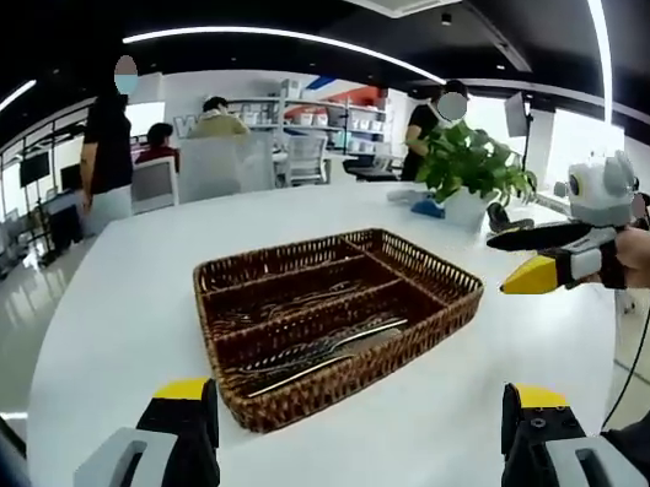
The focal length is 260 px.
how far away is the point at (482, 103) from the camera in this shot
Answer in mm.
3671
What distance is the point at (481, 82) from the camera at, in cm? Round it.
339
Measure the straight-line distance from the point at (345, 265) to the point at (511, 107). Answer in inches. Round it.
81
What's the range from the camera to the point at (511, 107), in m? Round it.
1.43
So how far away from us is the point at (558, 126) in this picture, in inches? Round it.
105
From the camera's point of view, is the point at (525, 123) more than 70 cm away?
Yes
